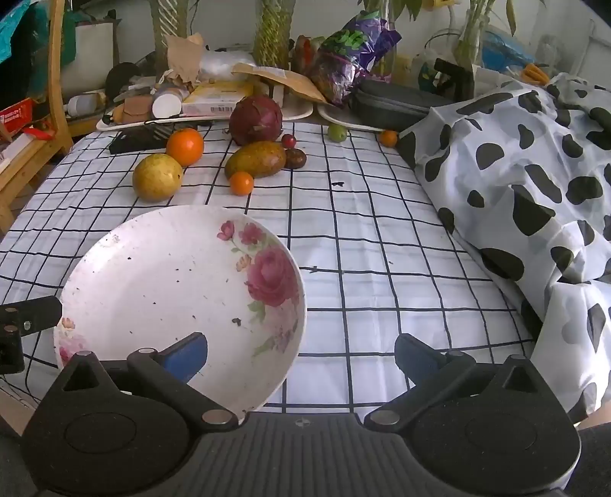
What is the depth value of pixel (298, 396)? approximately 18.2 centimeters
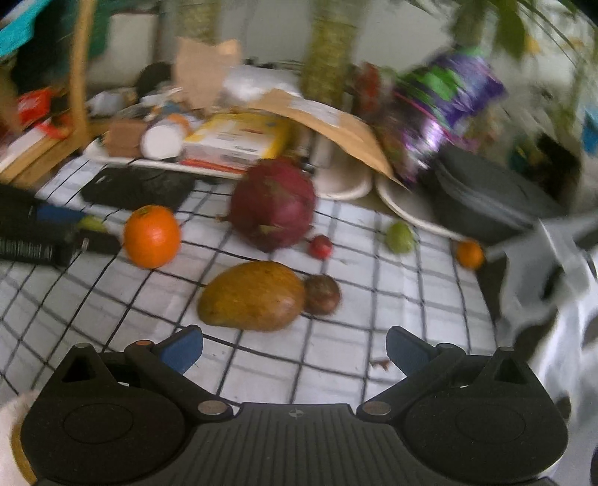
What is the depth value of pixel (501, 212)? approximately 22.5 centimeters
